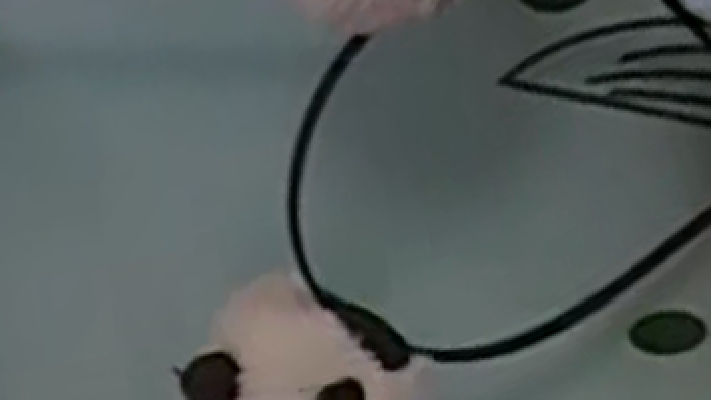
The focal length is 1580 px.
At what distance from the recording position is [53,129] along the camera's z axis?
451 mm

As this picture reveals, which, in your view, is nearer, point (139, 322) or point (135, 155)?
point (135, 155)

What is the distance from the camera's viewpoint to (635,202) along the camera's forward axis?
0.45 metres

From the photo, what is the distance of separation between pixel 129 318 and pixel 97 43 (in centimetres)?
14.2

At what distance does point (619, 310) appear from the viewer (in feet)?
1.51

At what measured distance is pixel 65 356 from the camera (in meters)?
0.54

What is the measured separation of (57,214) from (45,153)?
0.102ft

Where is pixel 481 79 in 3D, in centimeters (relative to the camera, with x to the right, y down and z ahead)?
(3.4, -3.3, 43.4)

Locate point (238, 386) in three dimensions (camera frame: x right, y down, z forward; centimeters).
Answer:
(-2.9, 4.5, 38.2)

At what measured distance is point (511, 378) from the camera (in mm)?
466

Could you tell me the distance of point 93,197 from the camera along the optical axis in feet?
1.58

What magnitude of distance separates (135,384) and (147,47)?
17.3cm

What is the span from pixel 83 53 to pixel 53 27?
0.01 m

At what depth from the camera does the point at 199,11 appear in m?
0.39

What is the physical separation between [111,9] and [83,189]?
9.7 centimetres

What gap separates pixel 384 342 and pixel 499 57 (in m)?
0.09

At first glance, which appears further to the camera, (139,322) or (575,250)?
(139,322)

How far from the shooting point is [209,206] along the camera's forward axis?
0.48 m

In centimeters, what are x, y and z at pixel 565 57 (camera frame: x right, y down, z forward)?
(5.6, -3.8, 43.0)

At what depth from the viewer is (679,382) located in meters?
0.47
